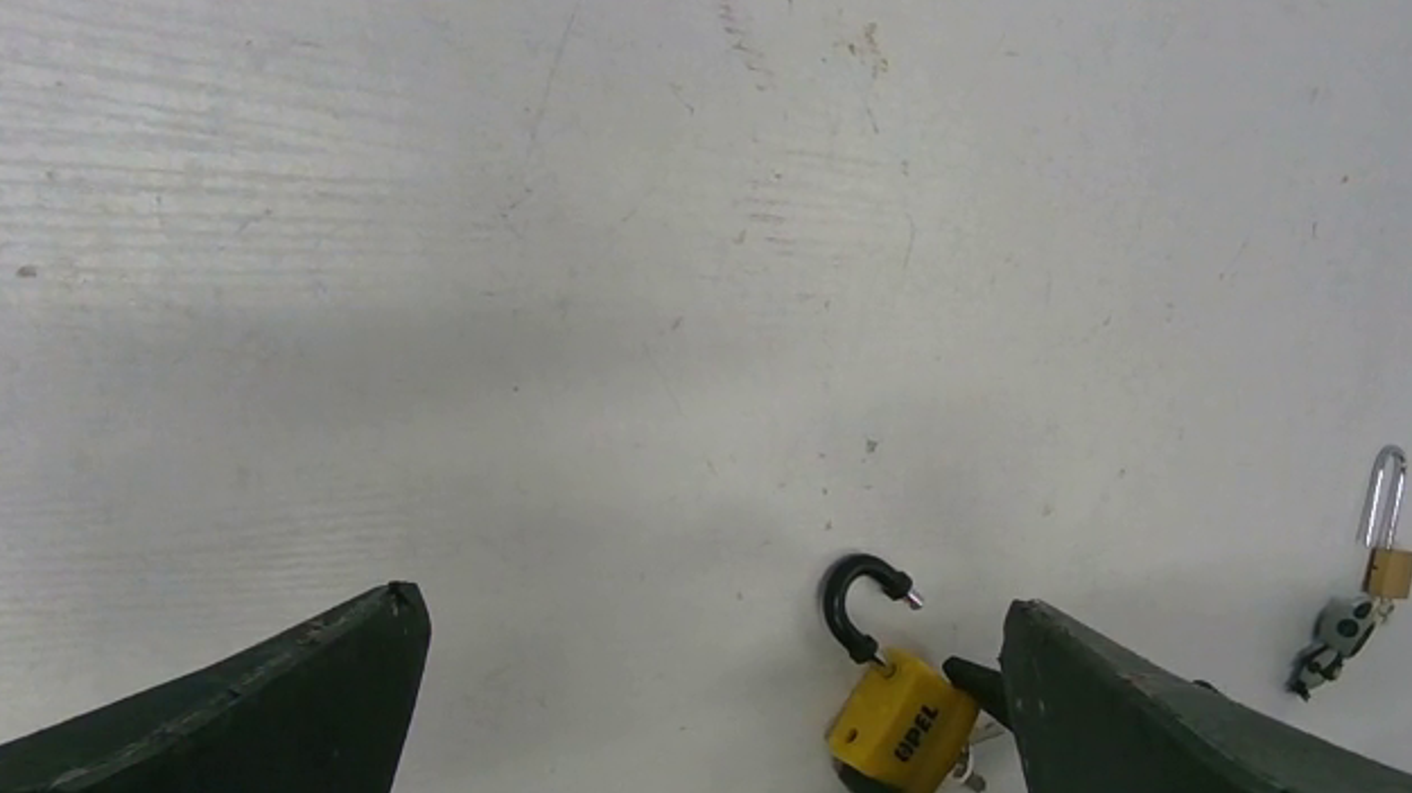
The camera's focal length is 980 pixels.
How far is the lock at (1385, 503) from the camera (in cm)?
53.2
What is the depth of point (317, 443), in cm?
25.3
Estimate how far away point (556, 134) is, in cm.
26.7
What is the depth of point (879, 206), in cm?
32.3
